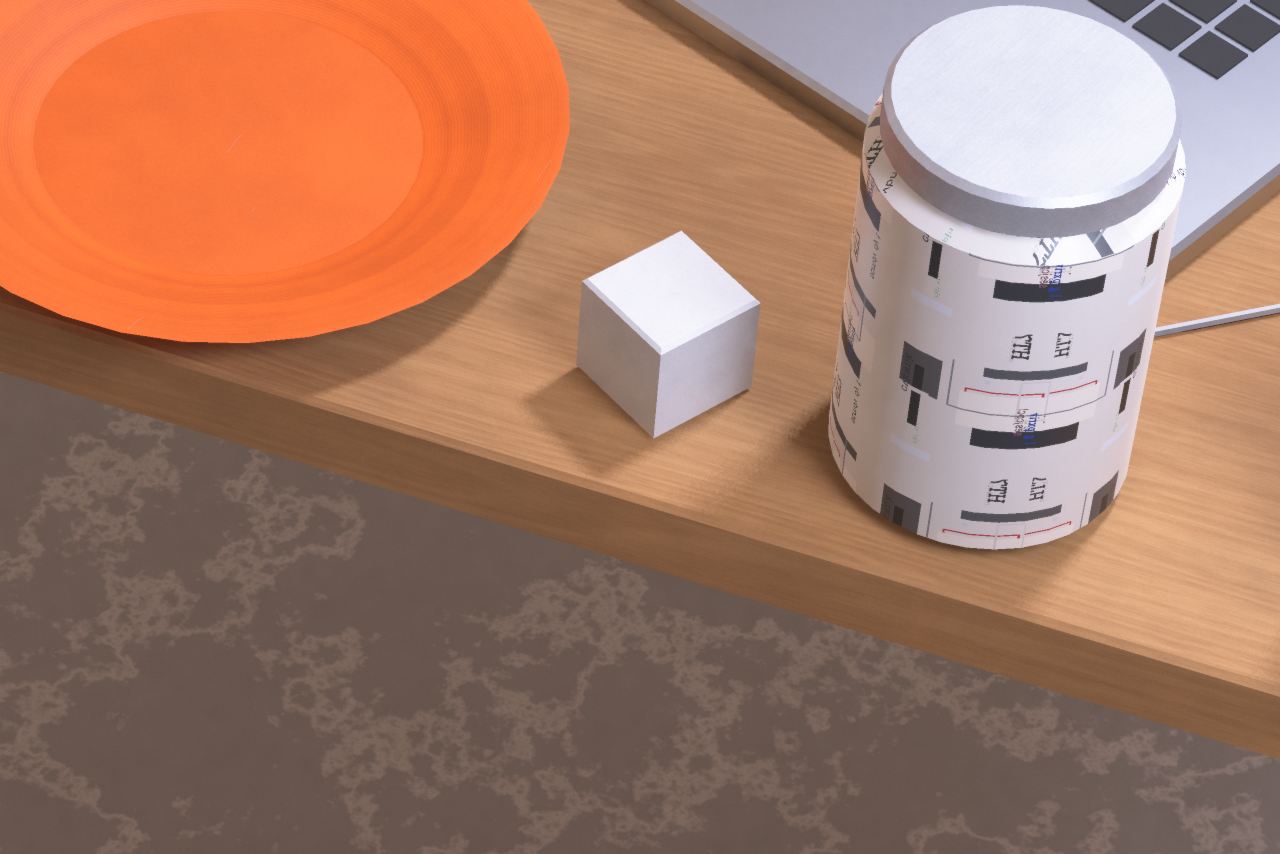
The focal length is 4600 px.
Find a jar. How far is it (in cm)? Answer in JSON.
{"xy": [1005, 276], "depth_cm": 125.4}
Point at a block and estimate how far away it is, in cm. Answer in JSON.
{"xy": [667, 333], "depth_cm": 134.2}
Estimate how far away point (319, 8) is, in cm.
147.9
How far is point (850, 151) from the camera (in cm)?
145.6
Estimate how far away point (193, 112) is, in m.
1.45
